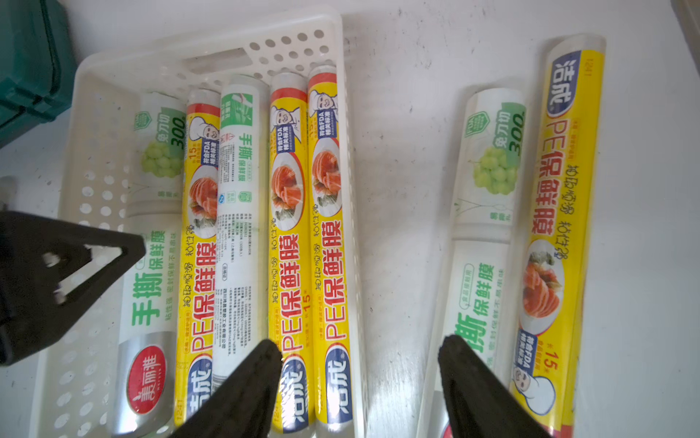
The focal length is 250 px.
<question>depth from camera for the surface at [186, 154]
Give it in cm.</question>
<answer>~24.5 centimetres</answer>
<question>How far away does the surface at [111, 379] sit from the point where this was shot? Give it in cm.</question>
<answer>~23.4 centimetres</answer>
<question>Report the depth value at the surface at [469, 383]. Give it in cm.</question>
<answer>~7.8 centimetres</answer>
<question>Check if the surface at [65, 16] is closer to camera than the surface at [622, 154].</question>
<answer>no</answer>
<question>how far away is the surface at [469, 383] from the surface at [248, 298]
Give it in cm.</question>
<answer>~18.7 centimetres</answer>
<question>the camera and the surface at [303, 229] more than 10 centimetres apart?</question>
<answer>yes</answer>
